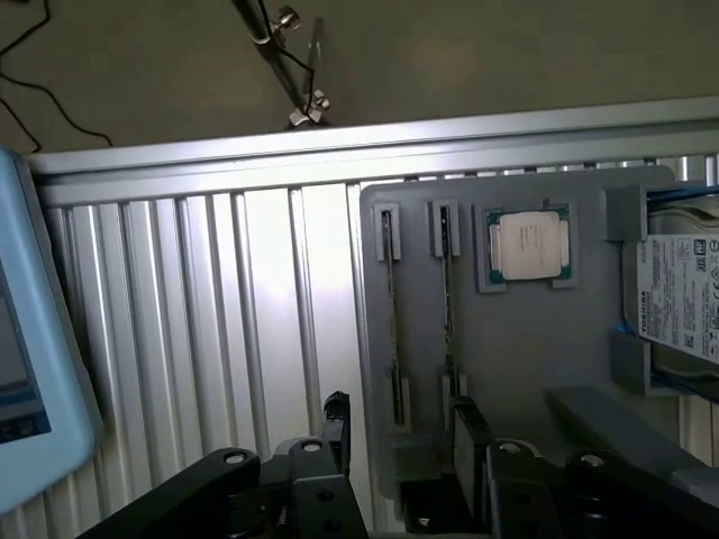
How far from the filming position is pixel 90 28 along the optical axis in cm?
114.6

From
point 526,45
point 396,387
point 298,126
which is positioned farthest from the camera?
point 526,45

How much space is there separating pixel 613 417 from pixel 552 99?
1108 millimetres

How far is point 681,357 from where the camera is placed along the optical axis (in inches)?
9.14

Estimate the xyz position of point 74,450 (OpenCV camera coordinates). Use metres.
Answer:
(-0.177, 0.110, 0.273)

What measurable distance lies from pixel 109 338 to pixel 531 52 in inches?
47.78

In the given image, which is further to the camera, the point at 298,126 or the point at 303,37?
the point at 303,37

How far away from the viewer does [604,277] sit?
0.950ft

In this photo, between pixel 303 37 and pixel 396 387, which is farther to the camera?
pixel 303 37

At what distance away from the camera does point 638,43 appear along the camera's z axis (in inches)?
44.51

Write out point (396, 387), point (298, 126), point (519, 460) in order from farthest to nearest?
point (298, 126), point (396, 387), point (519, 460)

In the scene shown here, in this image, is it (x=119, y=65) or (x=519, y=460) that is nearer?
(x=519, y=460)

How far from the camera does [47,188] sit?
11.92 inches

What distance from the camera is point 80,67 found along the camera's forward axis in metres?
1.150

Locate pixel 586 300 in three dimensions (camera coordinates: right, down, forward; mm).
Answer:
(151, 17, 291)

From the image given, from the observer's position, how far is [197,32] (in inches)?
44.99

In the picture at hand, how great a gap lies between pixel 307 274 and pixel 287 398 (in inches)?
3.49

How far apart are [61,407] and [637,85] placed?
137.2 centimetres

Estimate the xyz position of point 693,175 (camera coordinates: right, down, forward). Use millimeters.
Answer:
(225, -66, 294)

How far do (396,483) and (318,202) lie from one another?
0.188 meters

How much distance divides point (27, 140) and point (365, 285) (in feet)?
4.229

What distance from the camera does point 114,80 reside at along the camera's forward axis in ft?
3.774

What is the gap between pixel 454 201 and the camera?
10.57 inches
